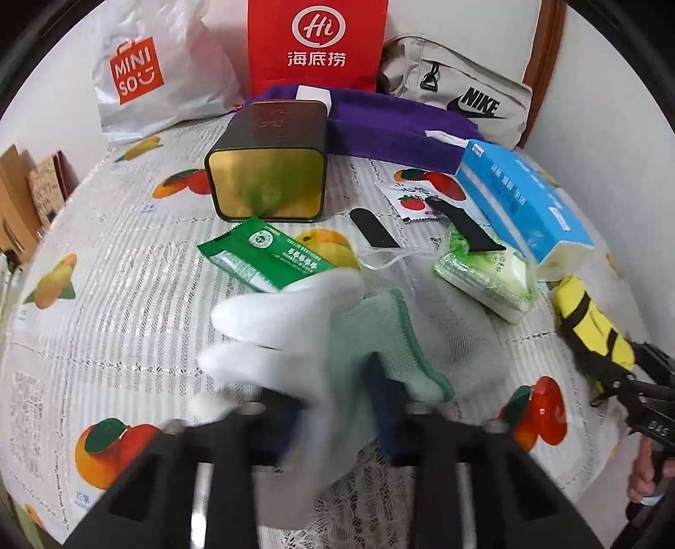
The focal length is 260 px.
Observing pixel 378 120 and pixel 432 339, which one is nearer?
pixel 432 339

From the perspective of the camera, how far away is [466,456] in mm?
62

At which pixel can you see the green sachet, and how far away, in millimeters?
(265, 258), 157 millimeters

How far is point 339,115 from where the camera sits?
32.7 cm

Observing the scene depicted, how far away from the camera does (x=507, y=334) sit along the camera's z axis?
14.8cm

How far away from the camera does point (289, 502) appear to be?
0.280 ft

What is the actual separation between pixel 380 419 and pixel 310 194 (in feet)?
0.472

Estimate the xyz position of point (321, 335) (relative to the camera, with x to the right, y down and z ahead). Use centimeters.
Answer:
(-0.5, 1.8, 11.1)

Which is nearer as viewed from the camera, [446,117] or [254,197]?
[254,197]

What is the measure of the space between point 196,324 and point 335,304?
0.080 m

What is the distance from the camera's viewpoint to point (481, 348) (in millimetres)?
140

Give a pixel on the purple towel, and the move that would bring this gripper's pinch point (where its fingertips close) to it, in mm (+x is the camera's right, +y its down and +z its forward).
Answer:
[392, 131], offset (63, -205, 98)

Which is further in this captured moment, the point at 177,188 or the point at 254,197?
the point at 177,188

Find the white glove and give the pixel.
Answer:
(287, 333)

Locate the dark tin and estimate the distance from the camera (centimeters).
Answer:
[269, 164], 14.5 centimeters

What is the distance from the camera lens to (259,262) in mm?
153

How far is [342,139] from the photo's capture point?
23.8 centimetres

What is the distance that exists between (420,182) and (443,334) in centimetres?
17.0

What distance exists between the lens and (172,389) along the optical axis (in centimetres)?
11.0

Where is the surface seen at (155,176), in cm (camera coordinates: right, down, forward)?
(-19.6, -12.9, 21.5)

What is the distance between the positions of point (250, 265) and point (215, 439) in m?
0.108
